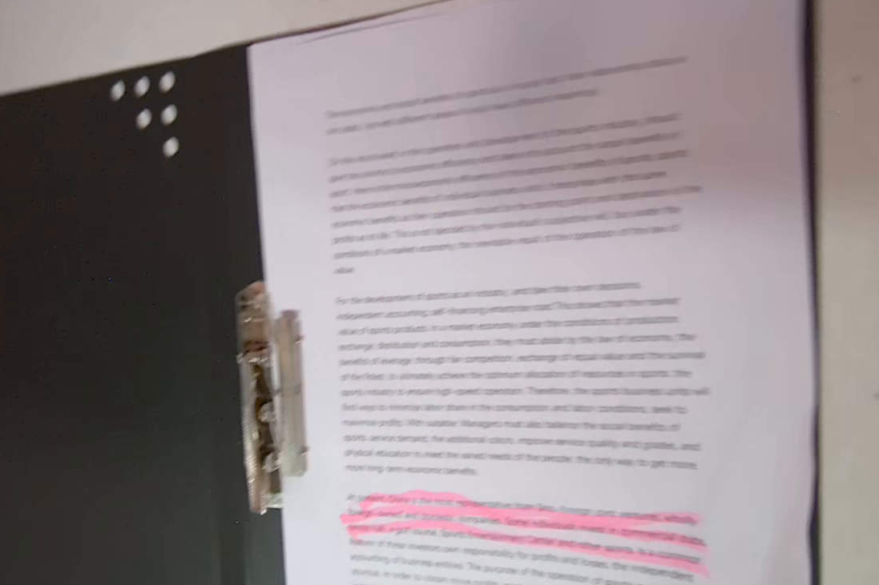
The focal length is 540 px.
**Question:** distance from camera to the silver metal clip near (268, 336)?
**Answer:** It's 257 millimeters away.

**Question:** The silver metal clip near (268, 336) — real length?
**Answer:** It's 98 millimeters long.

